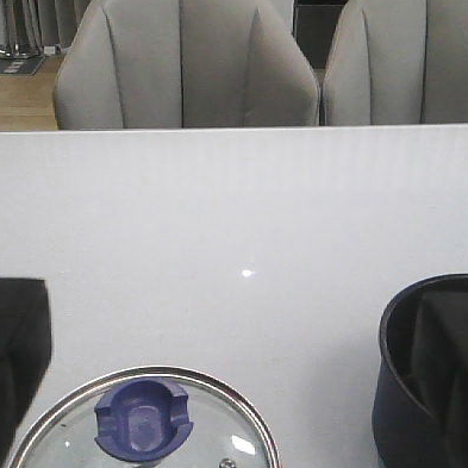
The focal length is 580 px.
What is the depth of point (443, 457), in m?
0.313
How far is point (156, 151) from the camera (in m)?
0.823
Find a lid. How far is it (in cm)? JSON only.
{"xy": [153, 434], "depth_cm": 34.6}
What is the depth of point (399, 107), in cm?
120.5
